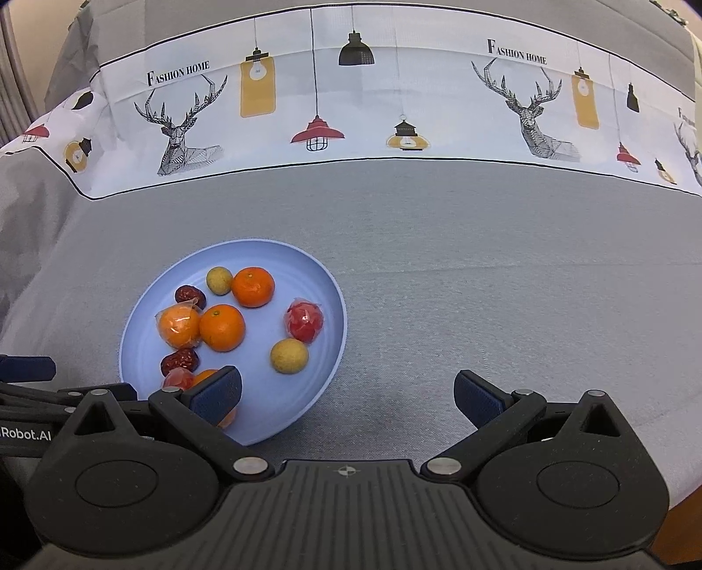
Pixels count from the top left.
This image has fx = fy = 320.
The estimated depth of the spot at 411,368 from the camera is 9.7 in.
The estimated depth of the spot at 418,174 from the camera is 16.2 in.
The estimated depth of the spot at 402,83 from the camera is 18.0 in.
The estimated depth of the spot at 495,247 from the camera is 12.7 in.
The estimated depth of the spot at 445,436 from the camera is 8.3 in.
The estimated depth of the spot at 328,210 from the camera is 14.7 in.
